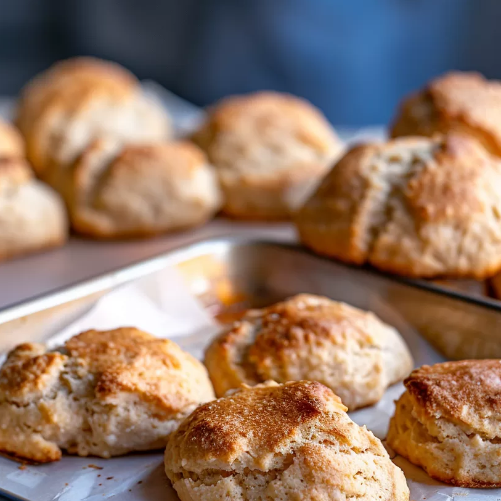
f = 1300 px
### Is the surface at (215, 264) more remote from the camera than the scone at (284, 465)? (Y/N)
Y

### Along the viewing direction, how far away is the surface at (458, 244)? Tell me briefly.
Approximately 55.6 cm.

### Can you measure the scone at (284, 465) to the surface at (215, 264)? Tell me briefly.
Around 21.3 cm, point to point.

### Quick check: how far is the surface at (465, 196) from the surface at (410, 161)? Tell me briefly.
Best guess: 3.8 cm.

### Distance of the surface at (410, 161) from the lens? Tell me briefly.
Estimated at 58.8 cm.

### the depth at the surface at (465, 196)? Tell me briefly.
56.0 cm.

